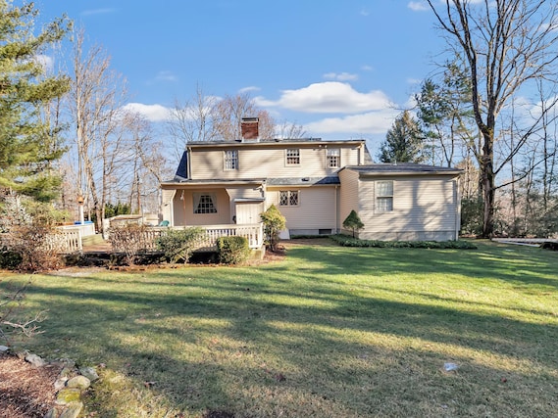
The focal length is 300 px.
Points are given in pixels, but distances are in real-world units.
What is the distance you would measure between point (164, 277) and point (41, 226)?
161 inches

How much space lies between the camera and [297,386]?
2800 millimetres

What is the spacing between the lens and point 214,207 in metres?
16.6

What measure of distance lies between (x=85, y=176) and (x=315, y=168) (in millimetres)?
17141

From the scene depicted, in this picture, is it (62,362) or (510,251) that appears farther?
(510,251)

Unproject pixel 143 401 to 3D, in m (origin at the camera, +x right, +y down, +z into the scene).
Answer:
(-1.16, 1.65, 2.57)

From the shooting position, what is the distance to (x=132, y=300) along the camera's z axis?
5.68 metres

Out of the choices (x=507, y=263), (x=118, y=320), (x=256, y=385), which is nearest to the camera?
(x=256, y=385)

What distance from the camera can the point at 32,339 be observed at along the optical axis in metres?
3.84

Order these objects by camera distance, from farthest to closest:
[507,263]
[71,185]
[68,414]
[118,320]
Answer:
1. [71,185]
2. [507,263]
3. [118,320]
4. [68,414]

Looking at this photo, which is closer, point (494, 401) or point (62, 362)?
point (494, 401)

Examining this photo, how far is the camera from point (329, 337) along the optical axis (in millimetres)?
3915

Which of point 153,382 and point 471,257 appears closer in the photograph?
point 153,382

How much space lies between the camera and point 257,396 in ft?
8.63

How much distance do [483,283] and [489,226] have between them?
13592mm

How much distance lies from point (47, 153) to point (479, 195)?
23.5 m

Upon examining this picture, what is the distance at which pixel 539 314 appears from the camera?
4843 mm

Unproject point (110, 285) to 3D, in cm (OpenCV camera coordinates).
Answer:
(-388, 176, 687)

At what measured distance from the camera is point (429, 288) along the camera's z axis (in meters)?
6.41

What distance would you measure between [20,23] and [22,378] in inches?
532

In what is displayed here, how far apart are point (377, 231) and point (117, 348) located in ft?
41.9

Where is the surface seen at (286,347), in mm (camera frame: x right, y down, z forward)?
(91, 1653, 3631)

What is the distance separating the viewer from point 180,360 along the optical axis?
130 inches
